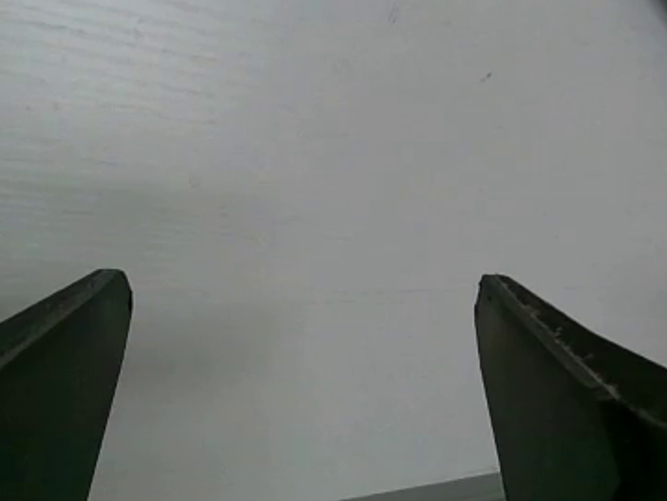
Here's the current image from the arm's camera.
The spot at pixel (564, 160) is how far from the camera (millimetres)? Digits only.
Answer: 333
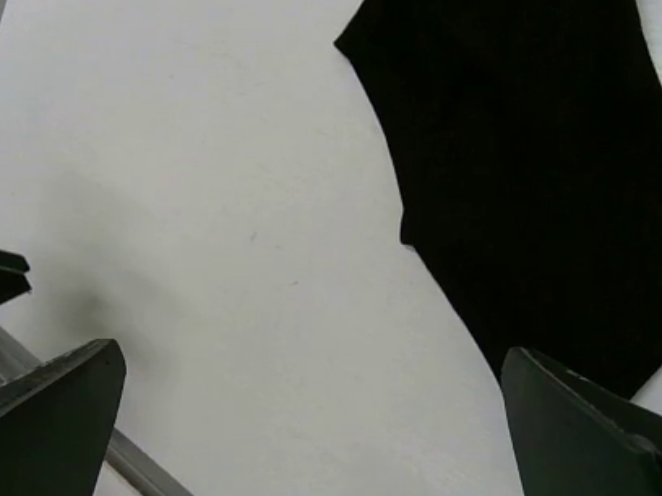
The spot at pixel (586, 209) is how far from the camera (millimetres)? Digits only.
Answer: 333
